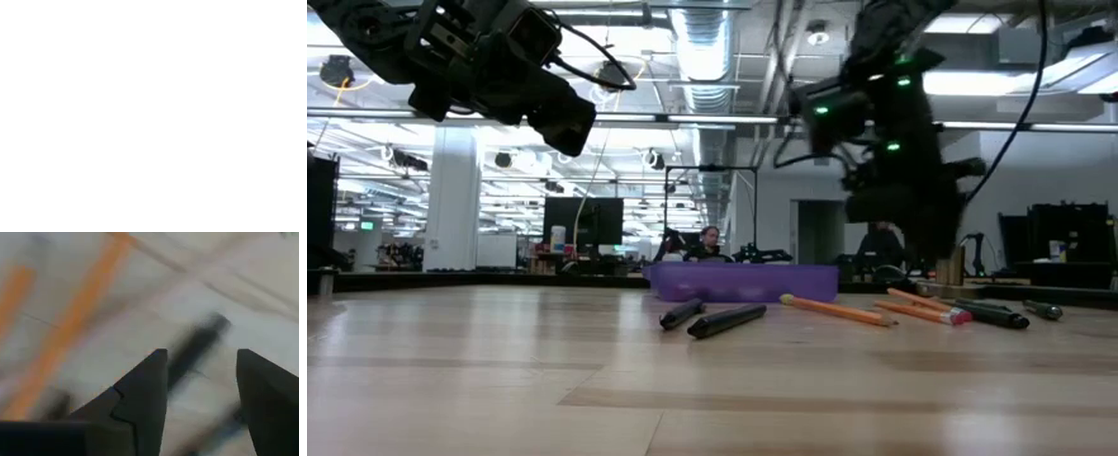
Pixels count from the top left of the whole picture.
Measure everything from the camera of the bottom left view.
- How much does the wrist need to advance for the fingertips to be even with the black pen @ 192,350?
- Around 0.047 m
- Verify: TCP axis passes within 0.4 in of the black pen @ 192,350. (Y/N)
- N
